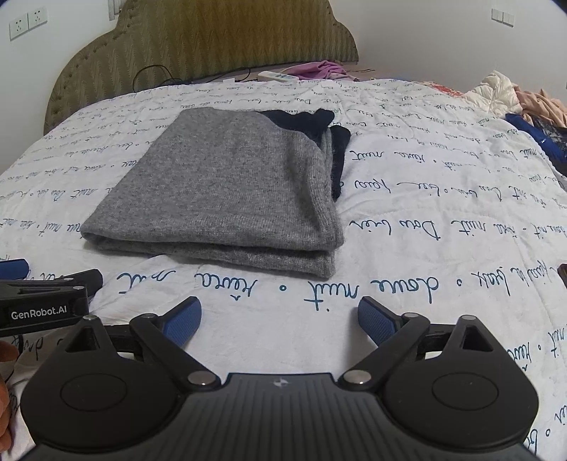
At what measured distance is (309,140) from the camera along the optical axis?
0.222 metres

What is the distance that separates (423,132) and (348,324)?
39.3 cm

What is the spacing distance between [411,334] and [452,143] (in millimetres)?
429

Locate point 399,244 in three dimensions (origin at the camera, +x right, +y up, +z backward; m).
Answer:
(0.093, -0.006, -0.192)

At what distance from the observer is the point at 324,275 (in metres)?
0.169

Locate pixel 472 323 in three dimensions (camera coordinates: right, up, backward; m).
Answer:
(0.069, -0.031, -0.073)

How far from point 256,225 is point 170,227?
6.0cm

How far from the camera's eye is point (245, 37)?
3.528ft

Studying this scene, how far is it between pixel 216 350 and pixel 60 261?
6.83 inches

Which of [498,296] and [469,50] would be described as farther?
[469,50]

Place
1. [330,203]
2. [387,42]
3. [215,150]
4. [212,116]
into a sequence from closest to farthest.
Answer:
[330,203] < [215,150] < [212,116] < [387,42]

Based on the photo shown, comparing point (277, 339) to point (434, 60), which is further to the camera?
point (434, 60)

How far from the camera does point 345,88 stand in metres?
0.619

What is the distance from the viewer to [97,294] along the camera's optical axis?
149 mm

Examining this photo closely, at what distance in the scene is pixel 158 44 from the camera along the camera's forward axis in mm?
814

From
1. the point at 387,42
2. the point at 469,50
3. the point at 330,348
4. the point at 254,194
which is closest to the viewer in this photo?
the point at 330,348

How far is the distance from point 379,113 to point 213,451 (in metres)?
0.537

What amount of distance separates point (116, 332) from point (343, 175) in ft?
0.816

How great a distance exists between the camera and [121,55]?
73.1cm

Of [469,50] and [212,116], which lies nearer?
[212,116]

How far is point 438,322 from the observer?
138 mm

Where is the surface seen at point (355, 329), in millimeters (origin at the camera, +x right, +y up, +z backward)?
(43, -53, -142)

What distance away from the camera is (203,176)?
231mm
